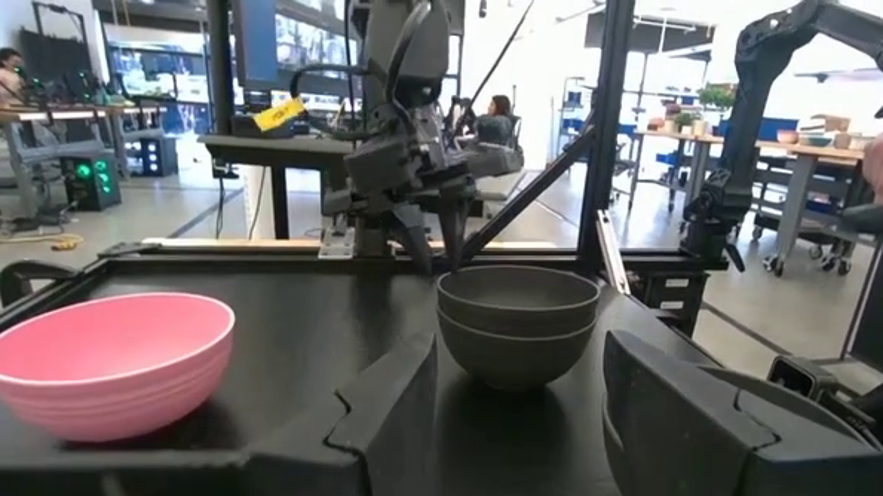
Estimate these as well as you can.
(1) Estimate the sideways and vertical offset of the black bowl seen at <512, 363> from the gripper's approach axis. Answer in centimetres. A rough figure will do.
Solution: 2 cm to the right and 15 cm down
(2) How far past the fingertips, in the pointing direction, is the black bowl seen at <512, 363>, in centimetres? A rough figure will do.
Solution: 26 cm
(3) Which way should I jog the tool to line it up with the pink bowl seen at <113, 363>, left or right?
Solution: left
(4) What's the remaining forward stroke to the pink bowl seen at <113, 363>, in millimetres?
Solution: 254 mm
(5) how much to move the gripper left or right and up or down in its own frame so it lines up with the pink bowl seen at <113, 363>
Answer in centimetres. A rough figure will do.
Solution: 32 cm to the left and 15 cm down
